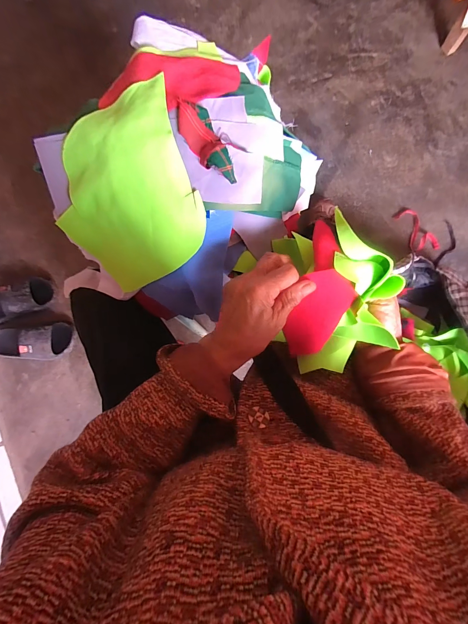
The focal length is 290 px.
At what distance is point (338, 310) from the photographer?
330mm

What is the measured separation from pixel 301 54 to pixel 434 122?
0.451 m

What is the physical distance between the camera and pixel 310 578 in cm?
13.7

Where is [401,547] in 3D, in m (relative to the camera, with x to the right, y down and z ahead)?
(0.107, 0.150, 0.186)

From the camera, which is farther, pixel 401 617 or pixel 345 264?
pixel 345 264

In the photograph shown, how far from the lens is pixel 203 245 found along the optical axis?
34.0 centimetres

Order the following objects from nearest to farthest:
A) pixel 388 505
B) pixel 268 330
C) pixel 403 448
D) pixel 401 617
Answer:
1. pixel 401 617
2. pixel 388 505
3. pixel 268 330
4. pixel 403 448

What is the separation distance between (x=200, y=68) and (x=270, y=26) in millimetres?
916

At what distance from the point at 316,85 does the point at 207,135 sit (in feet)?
2.746

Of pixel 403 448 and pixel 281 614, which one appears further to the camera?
pixel 403 448

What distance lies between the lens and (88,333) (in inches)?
16.61

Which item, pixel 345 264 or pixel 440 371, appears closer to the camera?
pixel 345 264

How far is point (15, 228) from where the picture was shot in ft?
3.330

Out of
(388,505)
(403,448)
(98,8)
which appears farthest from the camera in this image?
(98,8)

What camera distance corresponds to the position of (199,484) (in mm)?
218

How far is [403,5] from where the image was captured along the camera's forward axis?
0.878m

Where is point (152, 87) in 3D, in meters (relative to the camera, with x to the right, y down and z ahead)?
(-0.084, -0.233, 0.303)

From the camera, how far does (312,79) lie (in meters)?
0.898

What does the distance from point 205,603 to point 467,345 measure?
762mm

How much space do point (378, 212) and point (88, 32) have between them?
1.097 metres

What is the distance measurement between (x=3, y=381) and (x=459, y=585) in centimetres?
110.6

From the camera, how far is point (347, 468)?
23.8 cm

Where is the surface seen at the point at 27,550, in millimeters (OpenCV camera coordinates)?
(-149, 173, 211)
